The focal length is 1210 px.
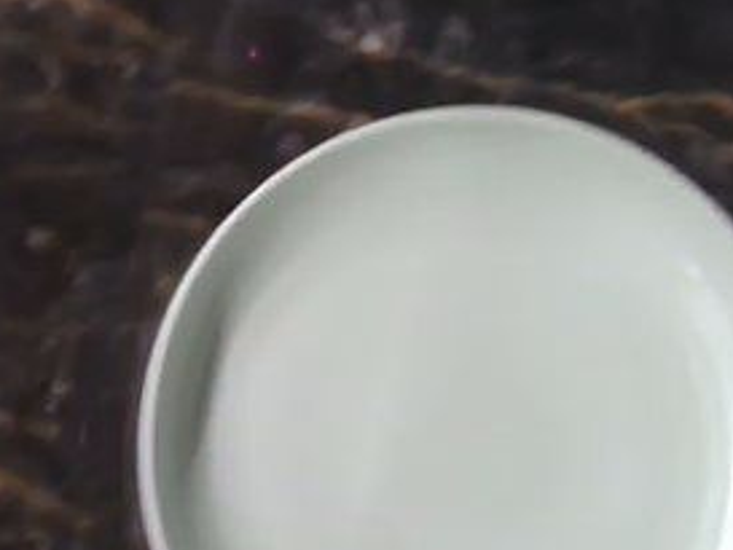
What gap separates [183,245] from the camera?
351 mm

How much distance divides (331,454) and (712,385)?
13.5cm

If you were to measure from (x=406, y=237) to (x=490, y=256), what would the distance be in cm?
3.0

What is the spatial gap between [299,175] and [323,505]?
0.096 metres

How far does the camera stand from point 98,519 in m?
0.327

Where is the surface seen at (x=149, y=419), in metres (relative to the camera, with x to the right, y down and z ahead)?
(-0.061, 0.041, 0.337)

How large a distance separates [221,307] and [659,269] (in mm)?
150

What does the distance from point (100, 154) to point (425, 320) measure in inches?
4.39

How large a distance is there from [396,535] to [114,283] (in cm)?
11.3

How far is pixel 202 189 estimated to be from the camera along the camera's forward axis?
0.357 metres

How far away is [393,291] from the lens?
0.374 metres

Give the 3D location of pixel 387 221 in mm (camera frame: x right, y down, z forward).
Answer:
(6, -16, 373)

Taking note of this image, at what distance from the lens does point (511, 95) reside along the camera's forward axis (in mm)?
409

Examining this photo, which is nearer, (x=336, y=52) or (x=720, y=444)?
(x=336, y=52)

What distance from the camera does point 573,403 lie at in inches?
15.70

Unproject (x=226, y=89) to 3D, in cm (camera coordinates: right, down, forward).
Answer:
(-4.2, -5.6, 36.5)

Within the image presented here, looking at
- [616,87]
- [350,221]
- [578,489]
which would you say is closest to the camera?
[350,221]

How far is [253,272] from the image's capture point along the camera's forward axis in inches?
13.87

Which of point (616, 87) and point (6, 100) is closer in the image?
point (6, 100)

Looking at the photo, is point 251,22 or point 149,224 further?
point 251,22

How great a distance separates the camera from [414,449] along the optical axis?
0.370m

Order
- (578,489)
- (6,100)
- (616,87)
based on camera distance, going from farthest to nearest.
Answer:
(616,87) → (578,489) → (6,100)

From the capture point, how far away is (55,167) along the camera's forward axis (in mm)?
338
